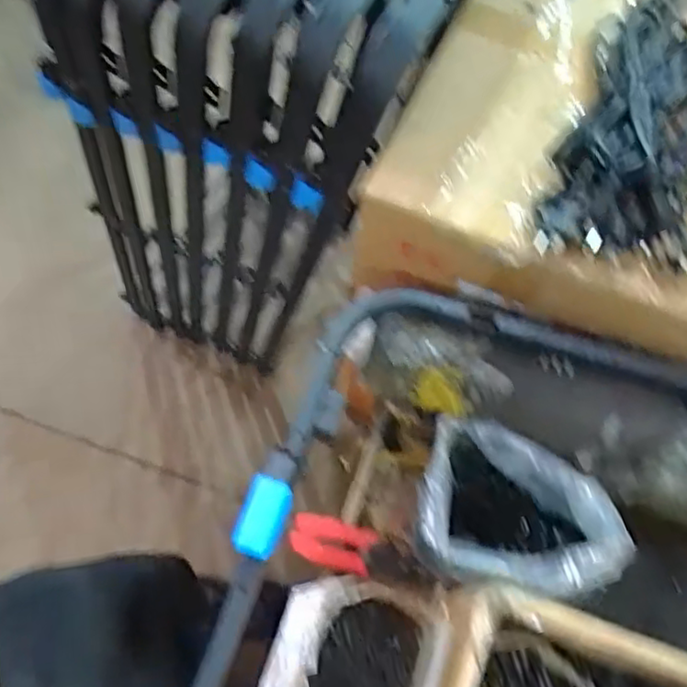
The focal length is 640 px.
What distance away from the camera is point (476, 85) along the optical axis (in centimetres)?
64.0

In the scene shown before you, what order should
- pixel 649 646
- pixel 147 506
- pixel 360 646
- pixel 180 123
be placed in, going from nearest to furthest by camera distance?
pixel 649 646 < pixel 360 646 < pixel 180 123 < pixel 147 506

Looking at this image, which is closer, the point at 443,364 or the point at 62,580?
the point at 443,364

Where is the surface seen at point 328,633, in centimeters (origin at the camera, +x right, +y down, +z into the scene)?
(-1.5, 27.4, 64.0)

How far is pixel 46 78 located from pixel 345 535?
67.0 cm

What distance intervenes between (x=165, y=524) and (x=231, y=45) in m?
1.09

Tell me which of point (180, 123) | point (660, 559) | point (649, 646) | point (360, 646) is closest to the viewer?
point (649, 646)

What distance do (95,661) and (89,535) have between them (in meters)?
0.81

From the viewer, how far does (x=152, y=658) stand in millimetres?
765

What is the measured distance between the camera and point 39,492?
1419 millimetres

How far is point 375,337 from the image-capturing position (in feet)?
2.10

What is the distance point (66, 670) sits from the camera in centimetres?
61.4

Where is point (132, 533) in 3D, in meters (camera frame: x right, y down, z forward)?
(-0.456, 0.405, 1.413)

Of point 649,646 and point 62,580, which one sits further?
point 62,580

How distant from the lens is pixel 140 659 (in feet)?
2.44

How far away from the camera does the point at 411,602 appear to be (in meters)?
0.68

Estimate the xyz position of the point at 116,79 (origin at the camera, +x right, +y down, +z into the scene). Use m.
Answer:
(-0.268, -0.311, 0.720)

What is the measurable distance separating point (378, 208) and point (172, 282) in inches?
38.87

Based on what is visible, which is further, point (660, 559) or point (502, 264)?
point (660, 559)

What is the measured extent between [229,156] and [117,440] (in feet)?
3.21

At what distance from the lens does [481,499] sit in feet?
2.32

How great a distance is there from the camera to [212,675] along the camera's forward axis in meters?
0.50

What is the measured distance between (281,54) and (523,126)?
0.852 feet
